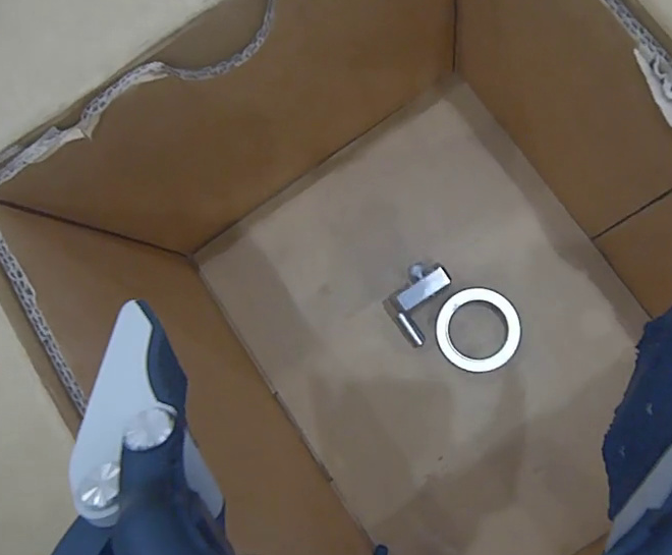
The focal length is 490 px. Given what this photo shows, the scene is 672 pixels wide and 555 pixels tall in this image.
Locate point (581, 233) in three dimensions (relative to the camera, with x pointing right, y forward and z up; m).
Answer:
(0.151, 0.285, 0.027)

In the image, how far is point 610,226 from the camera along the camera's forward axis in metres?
0.249

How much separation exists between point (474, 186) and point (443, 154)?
0.098 ft

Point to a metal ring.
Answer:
(478, 329)

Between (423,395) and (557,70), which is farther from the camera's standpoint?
(423,395)

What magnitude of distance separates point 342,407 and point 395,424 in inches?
1.36

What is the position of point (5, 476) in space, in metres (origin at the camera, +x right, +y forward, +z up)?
(-0.108, 0.170, -0.065)

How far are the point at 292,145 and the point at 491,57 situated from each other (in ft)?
0.398

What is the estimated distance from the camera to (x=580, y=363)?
0.275 m

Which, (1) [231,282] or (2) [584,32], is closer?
(2) [584,32]

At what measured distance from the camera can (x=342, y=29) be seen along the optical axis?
0.220 m

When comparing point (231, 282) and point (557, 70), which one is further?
point (231, 282)

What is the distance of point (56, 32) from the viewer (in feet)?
0.632

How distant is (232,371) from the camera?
0.949 feet

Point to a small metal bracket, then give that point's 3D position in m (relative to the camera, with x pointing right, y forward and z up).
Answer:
(420, 296), at (0.048, 0.289, -0.012)

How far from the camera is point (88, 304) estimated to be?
21.5 centimetres

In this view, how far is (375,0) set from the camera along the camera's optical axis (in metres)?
0.214

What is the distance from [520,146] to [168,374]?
0.865ft

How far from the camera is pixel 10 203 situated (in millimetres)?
210
